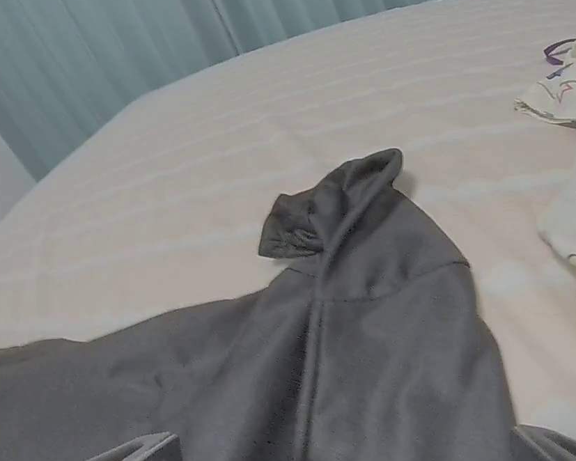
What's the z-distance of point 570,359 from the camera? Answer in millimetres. 112 millimetres or so.
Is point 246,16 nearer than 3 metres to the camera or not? yep
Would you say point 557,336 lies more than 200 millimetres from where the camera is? nope
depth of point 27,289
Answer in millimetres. That's 372 millimetres.
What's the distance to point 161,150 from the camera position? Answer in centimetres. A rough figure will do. Looks like 55 centimetres.
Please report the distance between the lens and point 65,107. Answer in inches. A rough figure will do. 70 inches from the camera.
